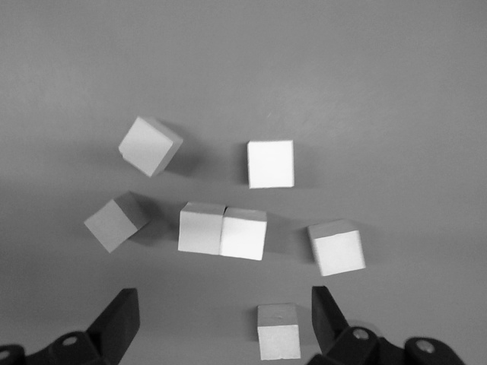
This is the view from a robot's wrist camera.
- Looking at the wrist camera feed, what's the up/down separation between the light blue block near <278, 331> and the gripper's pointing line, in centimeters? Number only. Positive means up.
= -19.2
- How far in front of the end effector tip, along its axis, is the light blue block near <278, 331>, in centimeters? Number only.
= 25.3
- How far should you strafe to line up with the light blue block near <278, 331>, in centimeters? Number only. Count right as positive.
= 6.2
